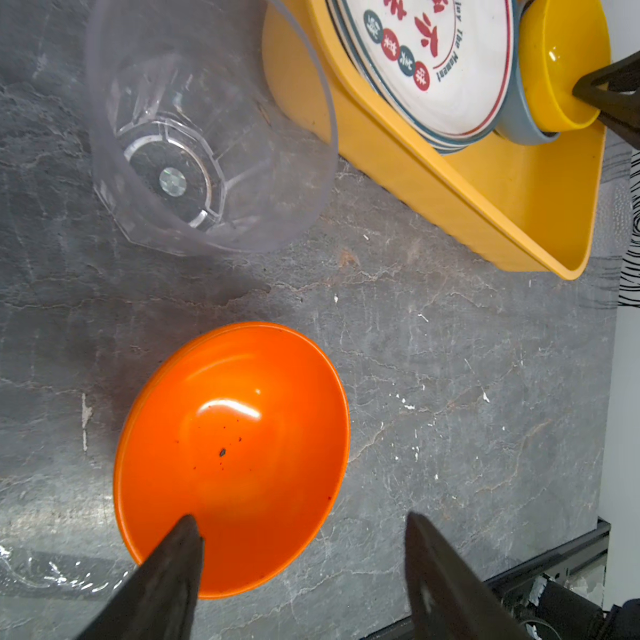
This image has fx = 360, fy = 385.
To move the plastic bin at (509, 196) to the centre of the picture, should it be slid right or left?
left
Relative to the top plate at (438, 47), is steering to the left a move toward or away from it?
away from
